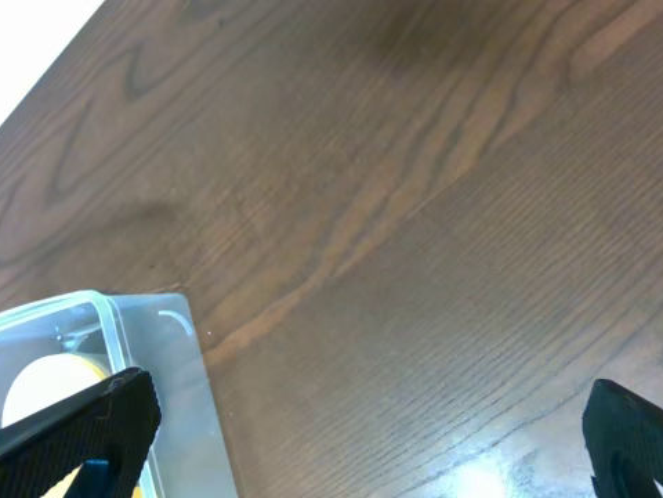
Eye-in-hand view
**what is distance between the surface at 330,186 and the surface at 402,233
Round it.**
Around 0.07 m.

**The surface at 15,444 vs the surface at 330,186: is the first one nearer the camera? Yes or no?**
Yes.

**What's the z-distance of the surface at 479,311 from the camera? Round it.**
Around 0.31 m.

**From where this photo was taken, how far away is the surface at 488,439? Round it.**
Around 0.31 m.

